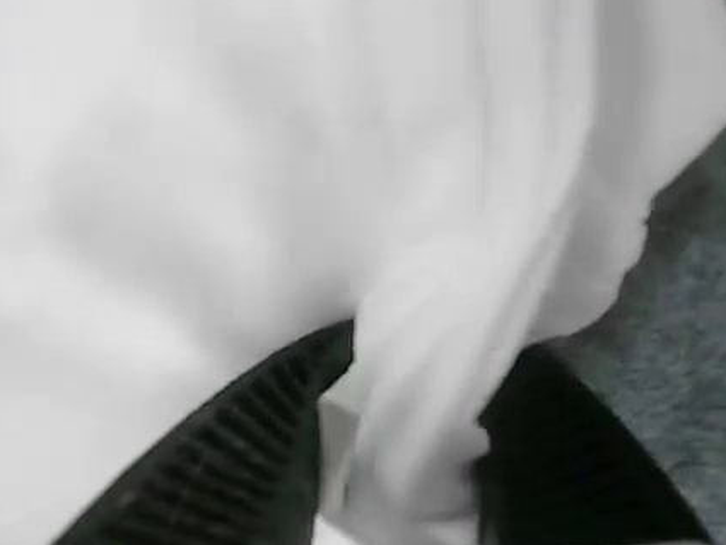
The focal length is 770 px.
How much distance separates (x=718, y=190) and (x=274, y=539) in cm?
6.8

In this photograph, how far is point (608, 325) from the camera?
111mm

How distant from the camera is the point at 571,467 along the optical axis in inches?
3.70

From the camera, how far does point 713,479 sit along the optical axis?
130mm

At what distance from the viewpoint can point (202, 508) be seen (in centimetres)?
9.1

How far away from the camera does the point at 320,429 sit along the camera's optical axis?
110mm

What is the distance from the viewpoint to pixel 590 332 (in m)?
0.111

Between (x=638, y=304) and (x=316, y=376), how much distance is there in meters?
0.047

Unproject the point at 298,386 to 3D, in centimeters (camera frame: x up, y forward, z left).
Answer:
(-1.6, 11.1, 0.9)

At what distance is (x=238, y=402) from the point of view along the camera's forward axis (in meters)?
0.107

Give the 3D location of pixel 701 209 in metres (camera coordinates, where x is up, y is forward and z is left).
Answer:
(0.008, 0.098, -0.044)

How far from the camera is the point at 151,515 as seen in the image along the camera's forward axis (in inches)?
3.53

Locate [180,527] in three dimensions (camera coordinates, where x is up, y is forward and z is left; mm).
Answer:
(-28, 88, 20)

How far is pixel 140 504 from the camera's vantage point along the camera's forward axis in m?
0.091

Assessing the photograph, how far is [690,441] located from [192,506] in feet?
0.261

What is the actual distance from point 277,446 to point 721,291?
0.209 ft
